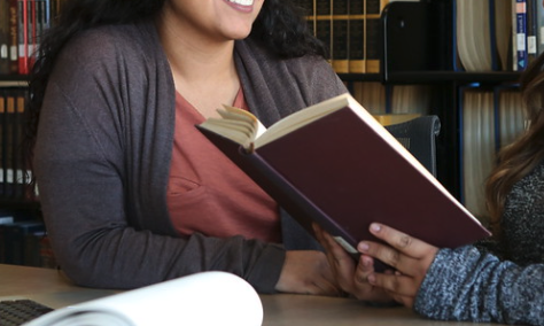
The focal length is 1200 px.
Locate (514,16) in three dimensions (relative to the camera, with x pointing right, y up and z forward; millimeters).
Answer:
(567, 342, 2793)

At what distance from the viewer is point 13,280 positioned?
5.57 feet

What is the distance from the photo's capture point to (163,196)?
181 cm

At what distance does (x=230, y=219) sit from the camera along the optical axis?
6.19 ft

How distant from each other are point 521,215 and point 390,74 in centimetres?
137

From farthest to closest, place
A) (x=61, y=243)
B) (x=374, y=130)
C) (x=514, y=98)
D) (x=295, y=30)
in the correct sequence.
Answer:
1. (x=514, y=98)
2. (x=295, y=30)
3. (x=61, y=243)
4. (x=374, y=130)

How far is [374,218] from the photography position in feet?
4.63

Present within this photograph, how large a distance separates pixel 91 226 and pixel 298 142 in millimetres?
506

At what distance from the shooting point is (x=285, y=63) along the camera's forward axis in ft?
6.74

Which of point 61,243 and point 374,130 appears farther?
point 61,243

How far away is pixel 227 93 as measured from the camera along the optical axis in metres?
1.99

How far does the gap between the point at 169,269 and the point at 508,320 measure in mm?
508

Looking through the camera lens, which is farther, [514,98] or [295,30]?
[514,98]

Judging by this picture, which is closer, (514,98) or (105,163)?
(105,163)

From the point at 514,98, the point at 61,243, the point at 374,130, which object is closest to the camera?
the point at 374,130

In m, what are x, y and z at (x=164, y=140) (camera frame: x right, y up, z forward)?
(-0.16, 0.03, 1.82)

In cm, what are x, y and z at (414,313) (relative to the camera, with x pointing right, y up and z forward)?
(17, -18, 144)

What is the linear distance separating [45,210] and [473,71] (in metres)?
1.43

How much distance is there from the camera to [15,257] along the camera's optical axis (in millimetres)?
3662

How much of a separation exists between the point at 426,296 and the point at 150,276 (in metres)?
0.43

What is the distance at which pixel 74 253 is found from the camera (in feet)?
5.51

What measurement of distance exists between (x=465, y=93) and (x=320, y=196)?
5.49ft

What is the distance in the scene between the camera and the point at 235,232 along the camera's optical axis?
74.4 inches
